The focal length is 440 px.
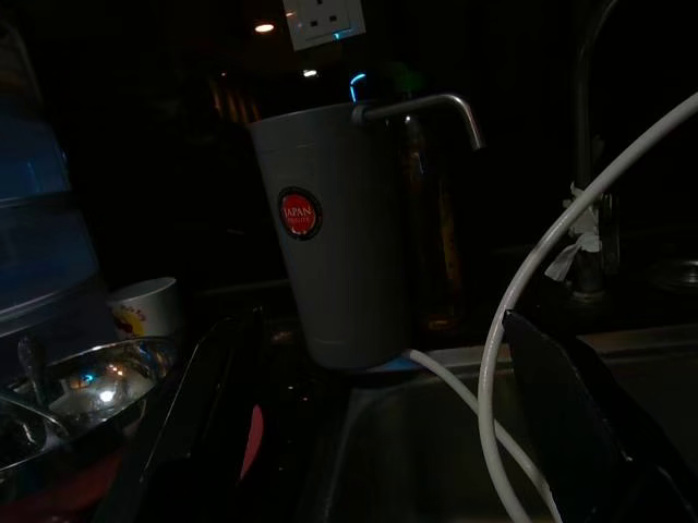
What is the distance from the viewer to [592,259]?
41.8cm

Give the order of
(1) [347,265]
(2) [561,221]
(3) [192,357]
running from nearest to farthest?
1. (3) [192,357]
2. (2) [561,221]
3. (1) [347,265]

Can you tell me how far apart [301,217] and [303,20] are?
232 mm

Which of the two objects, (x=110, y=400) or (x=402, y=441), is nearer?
(x=110, y=400)

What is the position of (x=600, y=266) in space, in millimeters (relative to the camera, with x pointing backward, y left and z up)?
(-413, -235, -13)

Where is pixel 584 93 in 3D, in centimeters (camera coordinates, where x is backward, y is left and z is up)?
(-39.4, -20.9, 14.3)

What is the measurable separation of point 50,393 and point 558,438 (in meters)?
0.383

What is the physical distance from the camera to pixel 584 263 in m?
0.430

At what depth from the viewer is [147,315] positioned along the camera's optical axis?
0.513 m

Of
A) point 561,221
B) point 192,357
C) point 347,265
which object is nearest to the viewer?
point 192,357

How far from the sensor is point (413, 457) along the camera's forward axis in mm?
410

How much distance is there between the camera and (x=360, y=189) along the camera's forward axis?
367 millimetres

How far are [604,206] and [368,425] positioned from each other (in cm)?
28.8

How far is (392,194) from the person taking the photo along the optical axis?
394 mm

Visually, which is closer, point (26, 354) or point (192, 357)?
point (192, 357)

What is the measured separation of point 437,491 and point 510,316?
38.7 cm

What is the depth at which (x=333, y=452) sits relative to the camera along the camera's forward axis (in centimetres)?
34.4

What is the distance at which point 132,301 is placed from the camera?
50.6 cm

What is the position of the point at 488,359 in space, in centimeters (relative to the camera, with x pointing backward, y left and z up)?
(-31.9, -10.0, -7.7)

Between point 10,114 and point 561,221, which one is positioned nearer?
point 561,221

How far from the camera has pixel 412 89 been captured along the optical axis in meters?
0.419

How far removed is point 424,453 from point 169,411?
0.391m

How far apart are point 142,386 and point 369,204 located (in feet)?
0.756
